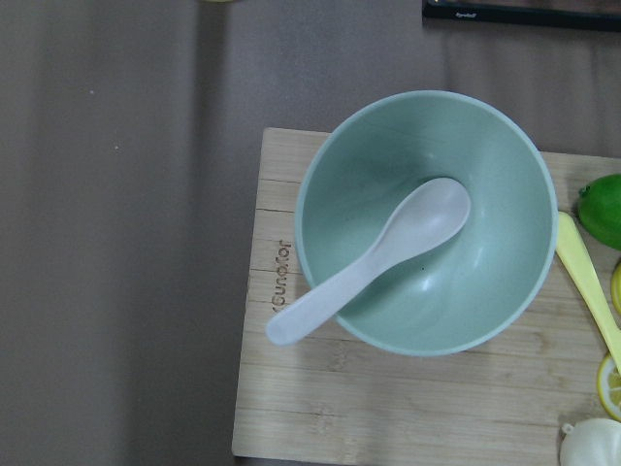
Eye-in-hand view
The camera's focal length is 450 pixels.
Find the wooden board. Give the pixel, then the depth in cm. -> (291, 387), 32 cm
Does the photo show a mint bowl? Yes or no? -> yes
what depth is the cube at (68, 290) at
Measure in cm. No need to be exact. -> I can't find the cube in this picture.
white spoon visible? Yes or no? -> yes
